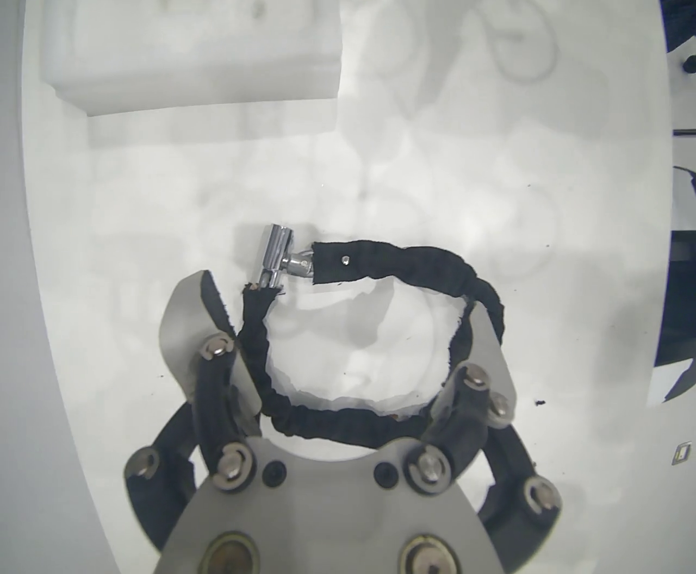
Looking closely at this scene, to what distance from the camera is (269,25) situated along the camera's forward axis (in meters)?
0.16

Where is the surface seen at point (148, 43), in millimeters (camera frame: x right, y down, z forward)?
(-121, -164, 154)

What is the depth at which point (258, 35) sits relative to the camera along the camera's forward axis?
0.16 metres

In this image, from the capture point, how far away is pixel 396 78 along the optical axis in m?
0.20

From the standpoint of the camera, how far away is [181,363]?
0.07 m

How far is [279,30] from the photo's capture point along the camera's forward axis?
156 millimetres

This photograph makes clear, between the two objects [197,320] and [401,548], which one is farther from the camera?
[197,320]

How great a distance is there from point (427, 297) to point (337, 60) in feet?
0.61

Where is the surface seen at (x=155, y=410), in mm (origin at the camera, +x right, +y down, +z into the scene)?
(-163, 109, 231)

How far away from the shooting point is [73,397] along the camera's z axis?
226 mm

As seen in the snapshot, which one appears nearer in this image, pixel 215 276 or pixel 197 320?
pixel 197 320

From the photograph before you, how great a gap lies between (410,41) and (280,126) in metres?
0.12

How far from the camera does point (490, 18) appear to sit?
0.636 ft

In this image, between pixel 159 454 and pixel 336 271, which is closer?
pixel 159 454

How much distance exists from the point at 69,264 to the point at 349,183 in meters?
0.25

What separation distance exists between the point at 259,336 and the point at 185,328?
130 millimetres

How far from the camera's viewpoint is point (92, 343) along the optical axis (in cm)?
22.0

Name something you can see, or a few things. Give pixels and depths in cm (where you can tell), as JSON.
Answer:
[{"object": "black fabric-sleeved chain", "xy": [403, 255]}, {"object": "chrome cylinder lock", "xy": [274, 255], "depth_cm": 19.8}]
